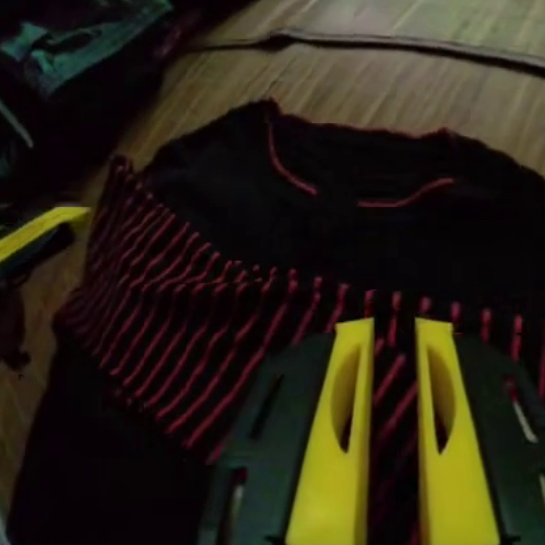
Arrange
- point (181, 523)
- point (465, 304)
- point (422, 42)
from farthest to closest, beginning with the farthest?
point (422, 42)
point (181, 523)
point (465, 304)

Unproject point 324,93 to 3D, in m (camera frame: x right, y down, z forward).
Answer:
(0.039, -0.173, 0.336)

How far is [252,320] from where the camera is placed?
26.2 cm

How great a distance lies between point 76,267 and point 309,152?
0.32 metres

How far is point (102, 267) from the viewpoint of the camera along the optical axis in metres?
0.39

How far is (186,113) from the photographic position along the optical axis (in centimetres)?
44.4

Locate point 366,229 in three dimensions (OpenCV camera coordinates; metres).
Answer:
(0.064, -0.031, 0.250)

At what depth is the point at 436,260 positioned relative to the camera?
216 millimetres

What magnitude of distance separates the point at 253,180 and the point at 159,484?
0.854 feet

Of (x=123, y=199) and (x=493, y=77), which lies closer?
(x=493, y=77)

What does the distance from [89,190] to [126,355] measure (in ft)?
0.96

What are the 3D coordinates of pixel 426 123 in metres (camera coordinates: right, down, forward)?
(0.114, -0.124, 0.266)

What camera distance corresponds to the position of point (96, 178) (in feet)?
1.66

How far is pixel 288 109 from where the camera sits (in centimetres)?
35.0

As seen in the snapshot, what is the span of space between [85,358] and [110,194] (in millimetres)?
178

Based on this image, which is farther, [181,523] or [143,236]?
[143,236]

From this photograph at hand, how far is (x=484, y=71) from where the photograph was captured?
262mm

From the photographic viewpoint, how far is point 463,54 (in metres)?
0.28

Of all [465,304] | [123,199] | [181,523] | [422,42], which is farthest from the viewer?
[123,199]

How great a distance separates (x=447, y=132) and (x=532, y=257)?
112mm

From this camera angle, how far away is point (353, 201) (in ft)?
0.87

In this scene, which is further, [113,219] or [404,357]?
[113,219]

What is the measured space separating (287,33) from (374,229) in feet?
1.01
